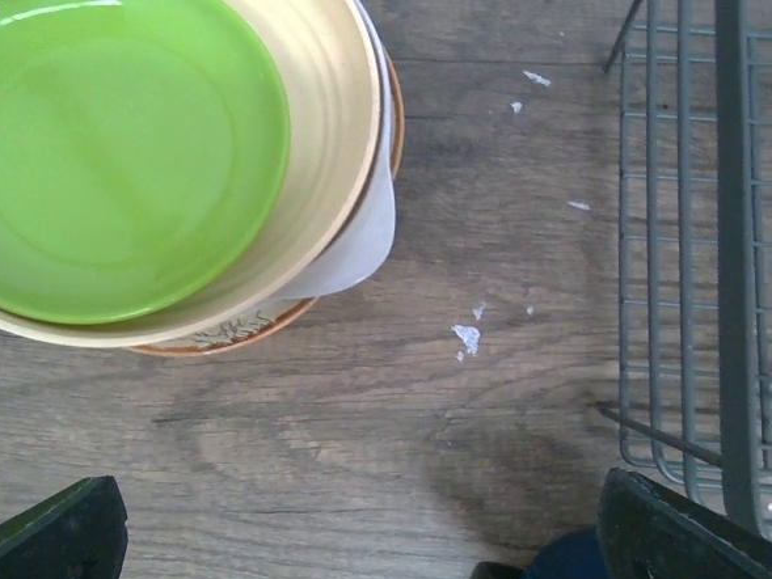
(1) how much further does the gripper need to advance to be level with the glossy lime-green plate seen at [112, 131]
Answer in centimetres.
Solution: roughly 16 cm
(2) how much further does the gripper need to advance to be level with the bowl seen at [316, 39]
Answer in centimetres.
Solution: roughly 17 cm
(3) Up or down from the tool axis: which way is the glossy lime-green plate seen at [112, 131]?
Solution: up
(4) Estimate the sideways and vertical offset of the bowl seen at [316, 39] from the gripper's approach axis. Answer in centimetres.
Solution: left 2 cm, up 9 cm
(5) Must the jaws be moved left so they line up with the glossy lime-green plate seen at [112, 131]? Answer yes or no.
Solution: yes
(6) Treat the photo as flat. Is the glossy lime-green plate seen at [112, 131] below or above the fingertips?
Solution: above
